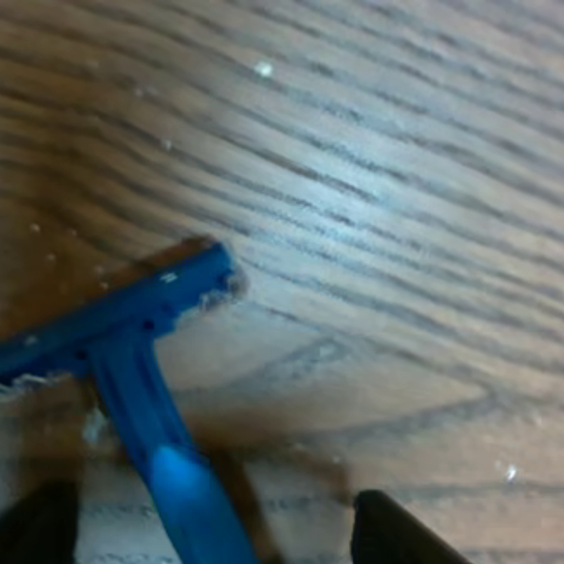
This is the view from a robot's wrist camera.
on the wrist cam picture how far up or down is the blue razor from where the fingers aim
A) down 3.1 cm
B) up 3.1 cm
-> B) up 3.1 cm
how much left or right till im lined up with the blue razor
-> left 1.6 cm
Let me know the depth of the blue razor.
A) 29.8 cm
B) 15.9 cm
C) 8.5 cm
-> C) 8.5 cm
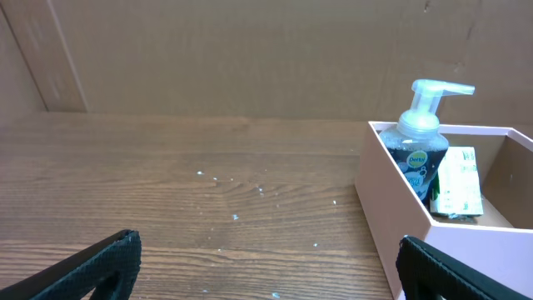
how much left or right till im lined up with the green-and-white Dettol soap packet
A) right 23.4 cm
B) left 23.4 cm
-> A) right 23.4 cm
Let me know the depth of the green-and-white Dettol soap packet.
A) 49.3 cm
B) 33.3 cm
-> B) 33.3 cm
